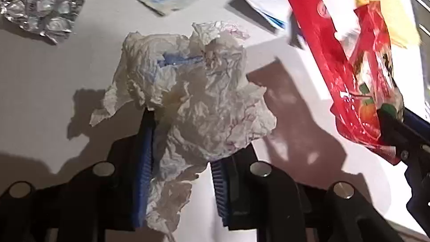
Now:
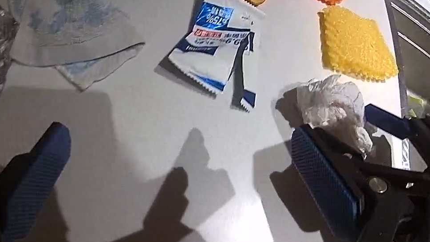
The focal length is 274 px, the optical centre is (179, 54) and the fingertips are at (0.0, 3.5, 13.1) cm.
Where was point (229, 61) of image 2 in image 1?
[287, 6]
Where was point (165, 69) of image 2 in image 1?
[233, 7]
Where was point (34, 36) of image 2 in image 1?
out of view
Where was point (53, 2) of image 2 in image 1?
out of view
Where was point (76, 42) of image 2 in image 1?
out of view
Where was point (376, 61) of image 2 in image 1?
[401, 29]
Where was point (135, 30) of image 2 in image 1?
out of view
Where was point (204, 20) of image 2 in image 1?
out of view
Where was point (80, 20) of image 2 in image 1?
out of view
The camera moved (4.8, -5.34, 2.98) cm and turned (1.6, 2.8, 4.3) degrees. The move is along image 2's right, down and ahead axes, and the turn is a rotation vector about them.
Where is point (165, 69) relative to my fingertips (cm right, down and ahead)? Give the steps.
Match in image 1: (233, 7)
Lens distortion: small
Corrected for the turn = (233, 7) rotated by (-1.6, -2.8, -4.3) degrees = (216, 12)
Disparity in y = 12 - 69 = -57 px
Pixels from centre = 12 - 54 = -42 px
Depth = (focal length * move down - pixels from centre * move ahead) / disparity = (274 * (-5.34) - (-42) * 2.98) / (-57) = (-1463.16 - (-125.16)) / (-57) = -1338 / (-57) = 23.5 cm
Right of the camera = (x - centre x) * depth / focal length = (165 - 179) * 23.5 / 274 = -1.2 cm
Down from the camera = (y - centre y) * depth / focal length = (69 - 54) * 23.5 / 274 = 1.3 cm
From the fingertips = (right, down, depth) - fingertips = (-1.2, 1.3, 23.5) - (0.0, 3.5, 13.1) = (-1.2, -2.2, 10.4) cm
Would the fingertips close on that exact spot? no
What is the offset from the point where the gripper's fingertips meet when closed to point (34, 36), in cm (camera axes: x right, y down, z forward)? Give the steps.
Match in image 1: out of view, so can't triangulate
Estimated depth ≈ 21.3 cm
Right of the camera ≈ -12.5 cm
Down from the camera ≈ -1.5 cm
From the fingertips = (right, down, depth) - fingertips = (-12.5, -1.5, 21.3) - (0.0, 3.5, 13.1) = (-12.5, -5.0, 8.2) cm
Would the fingertips close on that exact spot? no
